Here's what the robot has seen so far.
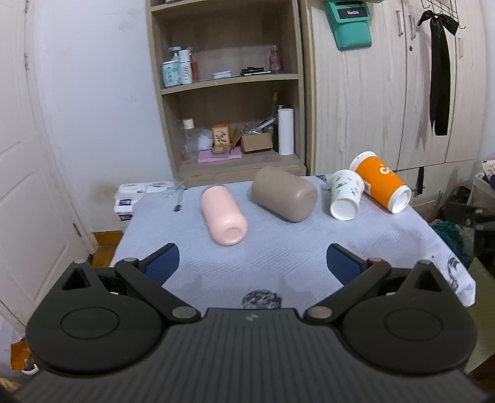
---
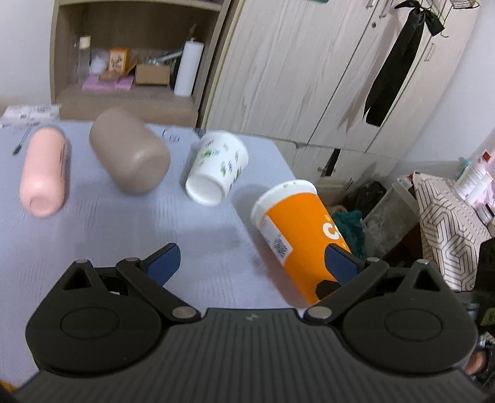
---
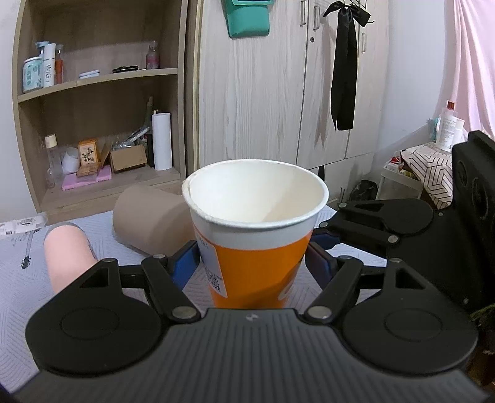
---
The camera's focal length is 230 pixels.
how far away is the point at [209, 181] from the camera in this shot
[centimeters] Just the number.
14.9
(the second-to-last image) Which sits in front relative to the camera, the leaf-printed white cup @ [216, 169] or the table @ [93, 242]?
table
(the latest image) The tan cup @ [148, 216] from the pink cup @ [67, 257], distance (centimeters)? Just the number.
9.7
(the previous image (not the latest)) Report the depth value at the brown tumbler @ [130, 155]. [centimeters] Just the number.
22.3
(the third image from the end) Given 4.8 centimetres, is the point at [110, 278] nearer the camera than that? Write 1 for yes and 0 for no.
0
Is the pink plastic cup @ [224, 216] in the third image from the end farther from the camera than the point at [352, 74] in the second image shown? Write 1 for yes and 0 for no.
0
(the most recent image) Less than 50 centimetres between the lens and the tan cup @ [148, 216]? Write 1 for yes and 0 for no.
1
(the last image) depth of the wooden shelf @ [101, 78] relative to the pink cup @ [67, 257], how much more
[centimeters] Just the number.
28.9
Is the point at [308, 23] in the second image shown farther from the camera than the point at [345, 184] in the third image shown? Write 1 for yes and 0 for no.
0
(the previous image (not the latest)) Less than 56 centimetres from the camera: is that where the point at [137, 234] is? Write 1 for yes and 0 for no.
1
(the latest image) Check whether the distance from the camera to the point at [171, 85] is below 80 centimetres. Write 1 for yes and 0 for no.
1
